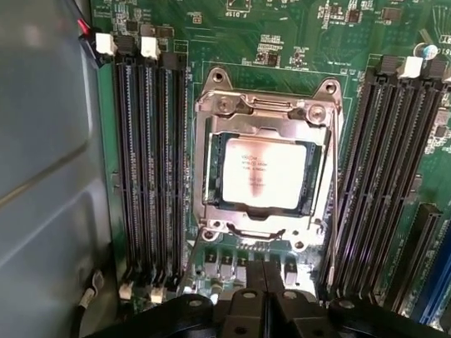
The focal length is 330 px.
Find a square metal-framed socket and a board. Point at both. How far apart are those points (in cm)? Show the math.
Square metal-framed socket: at (266, 146), depth ~ 16.9 cm
Board: at (325, 27), depth ~ 15.1 cm
Offset across the image ~ 5.9 cm
Depth offset = 16.9 - 15.1 = 1.8 cm
Distance = sqrt(offset across the image**2 + depth offset**2) = sqrt(5.9**2 + 1.8**2) = 6.2 cm
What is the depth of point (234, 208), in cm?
18.5
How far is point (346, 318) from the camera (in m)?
0.098
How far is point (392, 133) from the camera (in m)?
0.169
